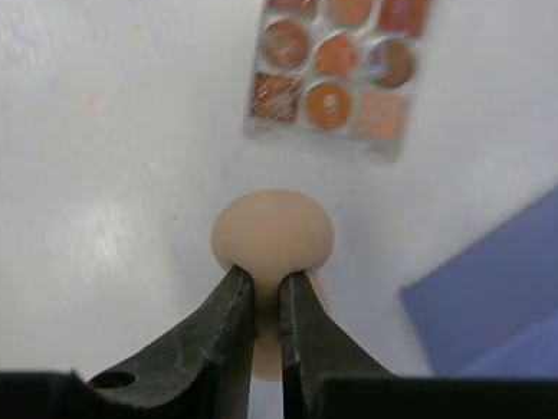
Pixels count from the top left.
Input: what's the gap in depth from the spot at pixel (x=180, y=370) to the spot at pixel (x=2, y=317)
No need to be exact. Answer in a sentence.
Output: The depth gap between the spot at pixel (x=180, y=370) and the farther spot at pixel (x=2, y=317) is 182mm.
Input: What is the Euclidean distance between the spot at pixel (x=52, y=245) and the spot at pixel (x=55, y=408)? No need to be exact. Answer in a sentence.
Output: Between the spot at pixel (x=52, y=245) and the spot at pixel (x=55, y=408), the distance is 233mm.
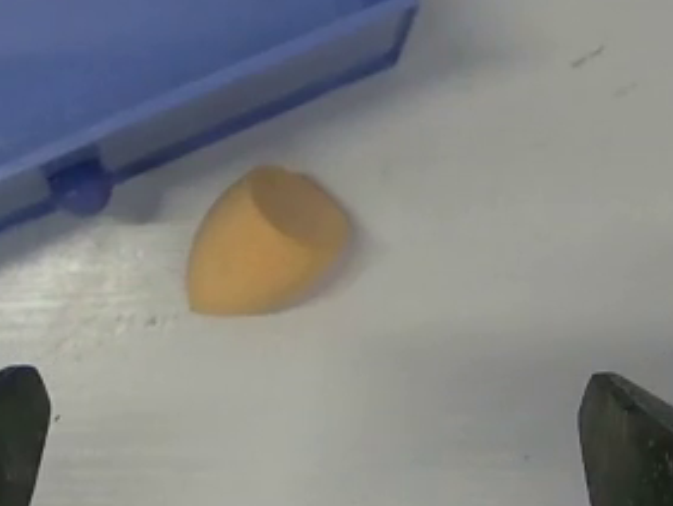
Input: What is the Euclidean distance between the spot at pixel (x=106, y=296) and the spot at pixel (x=382, y=312)? No need to be exact. Answer in a sentence.
Output: Between the spot at pixel (x=106, y=296) and the spot at pixel (x=382, y=312), the distance is 96mm.
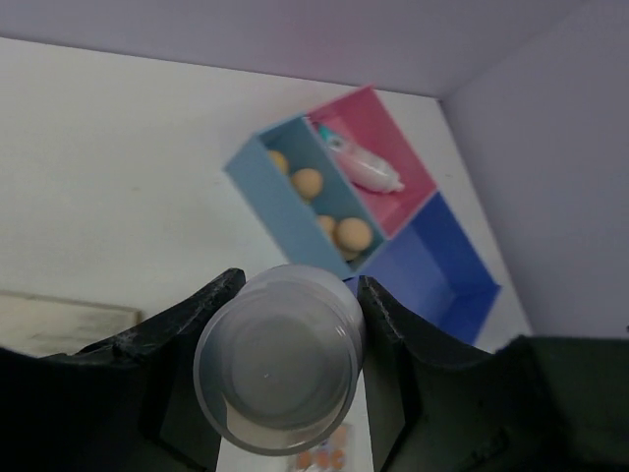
Input: What is the Euclidean distance between the spot at pixel (x=249, y=133) and the spot at pixel (x=132, y=70)? No need to be exact. Answer in a sentence.
Output: Between the spot at pixel (x=249, y=133) and the spot at pixel (x=132, y=70), the distance is 134mm.
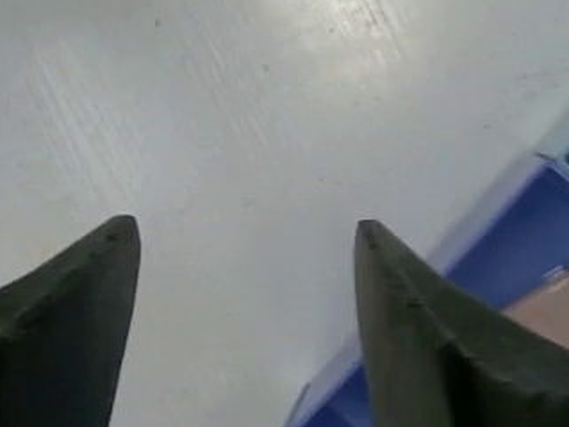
Input: What is the Euclidean distance between the spot at pixel (x=546, y=156) and the spot at pixel (x=230, y=217)? No need to be exact. Answer in a sentence.
Output: Between the spot at pixel (x=546, y=156) and the spot at pixel (x=230, y=217), the distance is 164mm.
